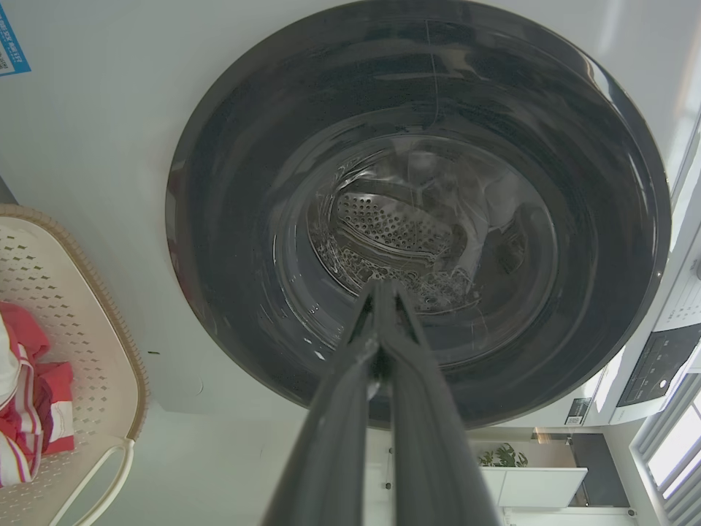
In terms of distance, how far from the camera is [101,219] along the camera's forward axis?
1.317ft

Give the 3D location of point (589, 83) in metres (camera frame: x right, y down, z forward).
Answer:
(0.173, -0.131, 0.245)

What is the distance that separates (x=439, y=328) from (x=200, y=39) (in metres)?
0.382

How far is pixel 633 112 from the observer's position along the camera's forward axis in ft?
0.822

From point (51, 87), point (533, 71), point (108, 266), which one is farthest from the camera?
point (108, 266)

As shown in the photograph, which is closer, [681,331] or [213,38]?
[213,38]

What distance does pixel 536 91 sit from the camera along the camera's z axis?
0.256 m

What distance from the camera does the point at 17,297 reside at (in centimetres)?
38.2

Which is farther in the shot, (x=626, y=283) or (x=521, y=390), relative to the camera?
(x=521, y=390)

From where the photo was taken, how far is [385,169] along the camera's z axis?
1.130ft

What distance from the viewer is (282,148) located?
32.0 cm

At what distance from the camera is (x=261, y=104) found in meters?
0.293

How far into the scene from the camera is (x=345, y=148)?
32.5 cm

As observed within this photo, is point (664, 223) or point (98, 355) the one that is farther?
point (98, 355)

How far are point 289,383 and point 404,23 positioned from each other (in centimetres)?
40.4

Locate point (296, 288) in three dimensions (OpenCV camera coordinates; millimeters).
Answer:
(-62, 30, 423)

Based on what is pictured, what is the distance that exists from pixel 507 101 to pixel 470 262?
17.7 centimetres

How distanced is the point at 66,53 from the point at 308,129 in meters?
0.217

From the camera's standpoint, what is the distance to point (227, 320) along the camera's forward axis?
0.411 metres

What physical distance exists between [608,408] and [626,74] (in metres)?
0.474

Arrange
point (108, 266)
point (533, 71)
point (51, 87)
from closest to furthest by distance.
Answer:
point (533, 71) < point (51, 87) < point (108, 266)

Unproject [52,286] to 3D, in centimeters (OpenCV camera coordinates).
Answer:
(-30.5, 2.4, 37.6)

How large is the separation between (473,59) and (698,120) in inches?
8.26
